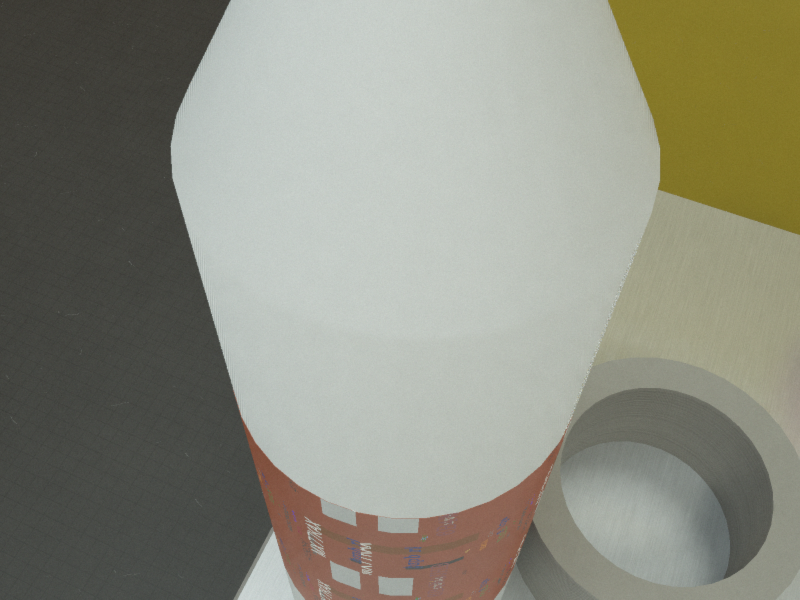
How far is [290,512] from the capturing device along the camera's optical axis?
9.06 inches

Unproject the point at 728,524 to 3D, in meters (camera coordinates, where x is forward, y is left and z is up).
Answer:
(0.362, -0.133, -0.091)

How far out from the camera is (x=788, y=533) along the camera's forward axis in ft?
1.02

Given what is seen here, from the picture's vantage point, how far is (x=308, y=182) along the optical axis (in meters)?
0.13

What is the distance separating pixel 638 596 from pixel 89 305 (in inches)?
39.32

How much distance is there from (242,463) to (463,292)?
0.95 m

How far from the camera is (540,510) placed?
316mm

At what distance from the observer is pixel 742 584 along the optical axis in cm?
30.2

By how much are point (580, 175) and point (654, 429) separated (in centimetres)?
25.9

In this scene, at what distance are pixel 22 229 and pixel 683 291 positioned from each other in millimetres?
1045

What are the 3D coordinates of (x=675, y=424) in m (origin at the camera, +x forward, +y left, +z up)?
(0.362, -0.111, -0.050)

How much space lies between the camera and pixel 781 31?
535 millimetres

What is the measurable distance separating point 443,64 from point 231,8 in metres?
0.04

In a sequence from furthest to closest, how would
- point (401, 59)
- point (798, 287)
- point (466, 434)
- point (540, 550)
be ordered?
point (798, 287), point (540, 550), point (466, 434), point (401, 59)

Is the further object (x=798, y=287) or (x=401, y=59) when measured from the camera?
(x=798, y=287)

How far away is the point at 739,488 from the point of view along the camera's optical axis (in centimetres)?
34.9

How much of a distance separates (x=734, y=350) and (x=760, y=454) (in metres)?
0.09

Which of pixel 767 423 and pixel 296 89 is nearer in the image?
pixel 296 89

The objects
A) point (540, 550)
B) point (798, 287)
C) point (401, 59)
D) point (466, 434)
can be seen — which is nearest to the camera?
point (401, 59)

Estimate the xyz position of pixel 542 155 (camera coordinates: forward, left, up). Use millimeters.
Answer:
(129, -21, 21)

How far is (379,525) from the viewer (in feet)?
0.68

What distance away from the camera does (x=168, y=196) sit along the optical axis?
127.4 centimetres
